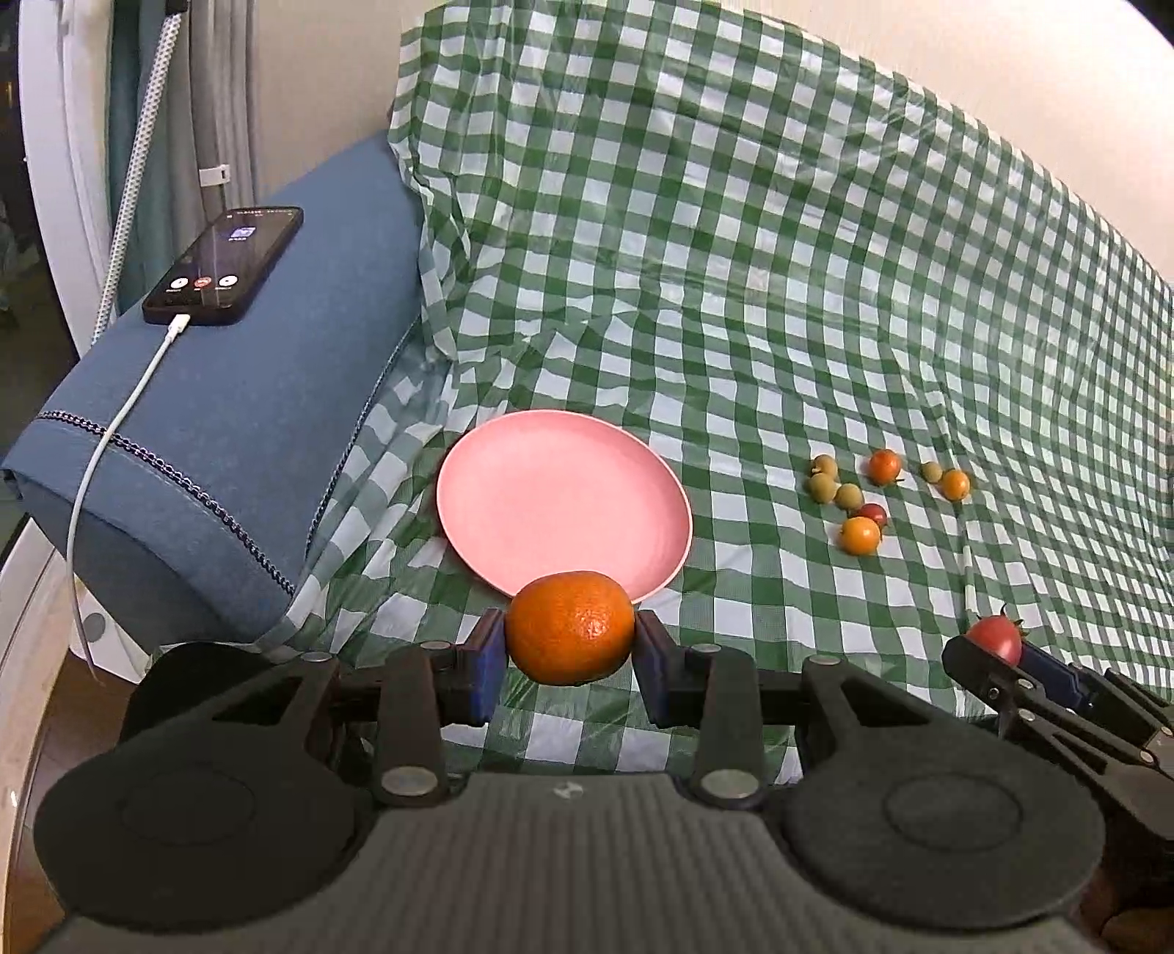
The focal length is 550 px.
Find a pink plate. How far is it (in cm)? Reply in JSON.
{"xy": [536, 492], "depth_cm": 43.8}
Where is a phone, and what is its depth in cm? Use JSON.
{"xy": [218, 276], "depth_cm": 28.2}
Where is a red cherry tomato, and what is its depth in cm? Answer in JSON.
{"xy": [996, 634], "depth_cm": 17.0}
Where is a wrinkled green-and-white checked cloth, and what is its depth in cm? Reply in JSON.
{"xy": [703, 230], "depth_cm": 66.0}
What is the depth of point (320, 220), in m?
0.382
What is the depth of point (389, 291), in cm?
42.6
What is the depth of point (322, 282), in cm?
34.7
